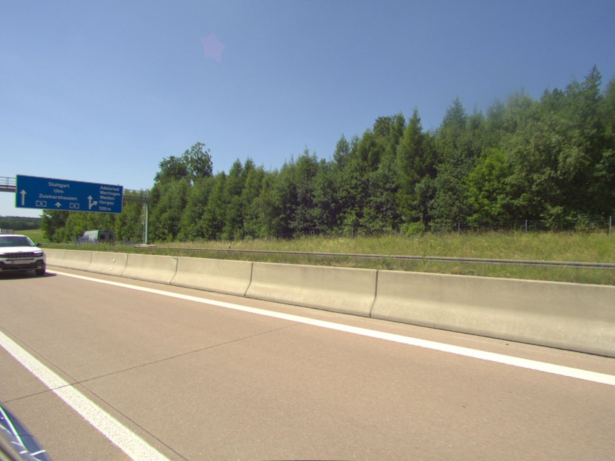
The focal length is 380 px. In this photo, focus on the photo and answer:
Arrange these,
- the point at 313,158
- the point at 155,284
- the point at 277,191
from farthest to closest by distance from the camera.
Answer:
the point at 313,158 → the point at 277,191 → the point at 155,284

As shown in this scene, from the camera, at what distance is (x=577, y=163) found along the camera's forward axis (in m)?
28.2

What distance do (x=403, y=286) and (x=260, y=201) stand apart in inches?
1702

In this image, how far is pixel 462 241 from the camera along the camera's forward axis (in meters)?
29.4

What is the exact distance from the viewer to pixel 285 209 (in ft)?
161

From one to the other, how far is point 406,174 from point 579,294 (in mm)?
35750

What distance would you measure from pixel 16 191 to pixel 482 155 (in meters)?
52.6

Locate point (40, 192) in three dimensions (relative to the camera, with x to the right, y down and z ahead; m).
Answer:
(-34.11, -4.76, 49.22)

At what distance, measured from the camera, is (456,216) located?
34379mm

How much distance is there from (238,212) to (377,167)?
23.1 metres

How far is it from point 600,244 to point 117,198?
56.5 meters

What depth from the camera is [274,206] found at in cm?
4897

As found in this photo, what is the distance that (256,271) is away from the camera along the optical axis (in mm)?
9103

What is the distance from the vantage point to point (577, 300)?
4.89 m

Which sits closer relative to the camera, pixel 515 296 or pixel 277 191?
pixel 515 296

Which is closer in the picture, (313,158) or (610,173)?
(610,173)

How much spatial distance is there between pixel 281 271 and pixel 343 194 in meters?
34.1

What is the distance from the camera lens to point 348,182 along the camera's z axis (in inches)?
1692

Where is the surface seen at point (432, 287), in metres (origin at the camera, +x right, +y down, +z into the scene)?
(2.02, 0.89, 6.16)

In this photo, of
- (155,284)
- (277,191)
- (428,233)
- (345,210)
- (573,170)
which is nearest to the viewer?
(155,284)

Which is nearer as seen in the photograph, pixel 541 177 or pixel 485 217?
pixel 541 177

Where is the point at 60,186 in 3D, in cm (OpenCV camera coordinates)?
(-3258, -569, 5083)

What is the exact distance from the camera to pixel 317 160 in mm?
62879
